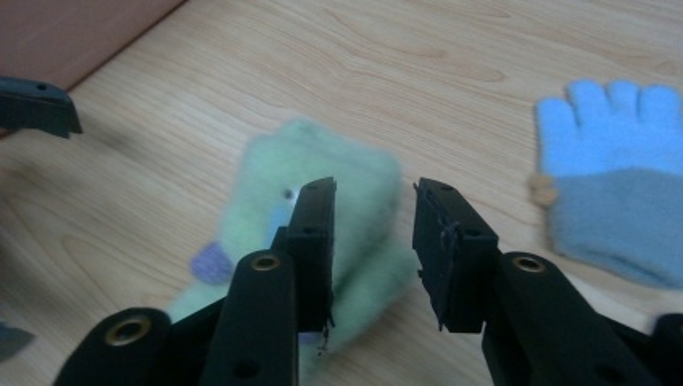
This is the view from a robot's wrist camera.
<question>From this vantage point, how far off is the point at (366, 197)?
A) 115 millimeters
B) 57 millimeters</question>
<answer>A) 115 millimeters</answer>
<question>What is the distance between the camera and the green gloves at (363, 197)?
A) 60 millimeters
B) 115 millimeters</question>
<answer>B) 115 millimeters</answer>
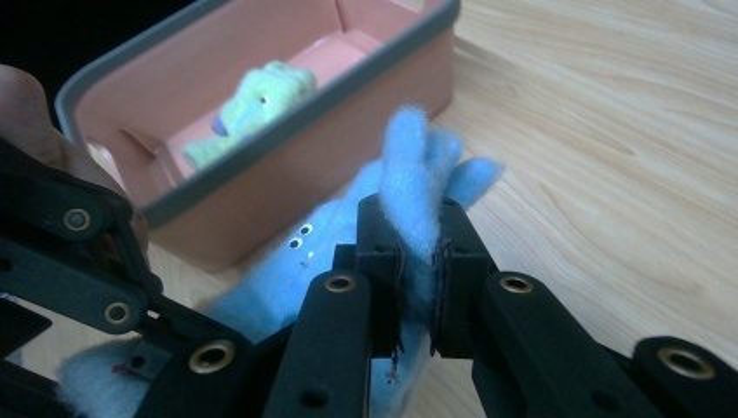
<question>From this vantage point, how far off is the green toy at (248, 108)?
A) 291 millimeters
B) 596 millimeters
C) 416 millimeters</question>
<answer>A) 291 millimeters</answer>
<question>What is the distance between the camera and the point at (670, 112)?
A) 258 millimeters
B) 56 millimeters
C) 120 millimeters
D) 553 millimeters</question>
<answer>A) 258 millimeters</answer>
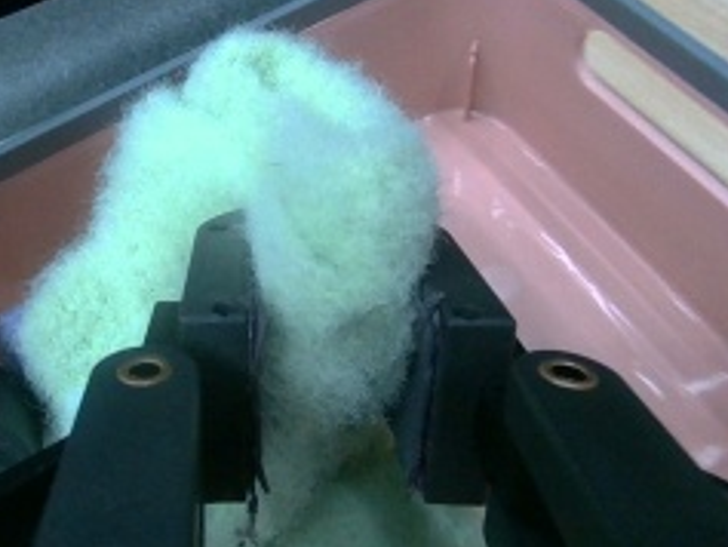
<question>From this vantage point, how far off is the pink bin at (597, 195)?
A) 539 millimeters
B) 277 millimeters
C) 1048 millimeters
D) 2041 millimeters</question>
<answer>B) 277 millimeters</answer>
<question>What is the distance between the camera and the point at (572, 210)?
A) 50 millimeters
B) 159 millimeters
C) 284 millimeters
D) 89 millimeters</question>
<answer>C) 284 millimeters</answer>
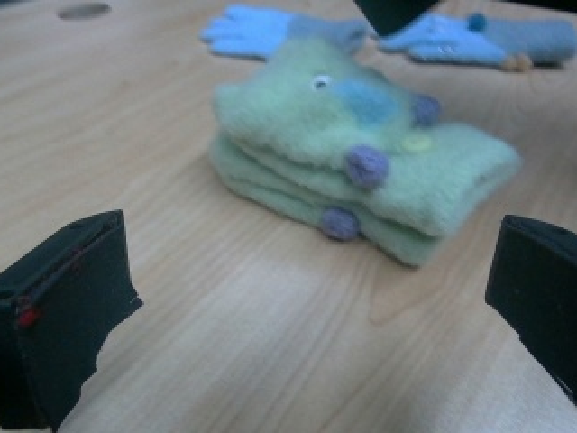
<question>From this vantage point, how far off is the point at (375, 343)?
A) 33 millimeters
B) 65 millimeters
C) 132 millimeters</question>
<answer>C) 132 millimeters</answer>
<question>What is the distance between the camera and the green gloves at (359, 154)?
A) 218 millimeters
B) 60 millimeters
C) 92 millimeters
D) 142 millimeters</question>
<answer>D) 142 millimeters</answer>
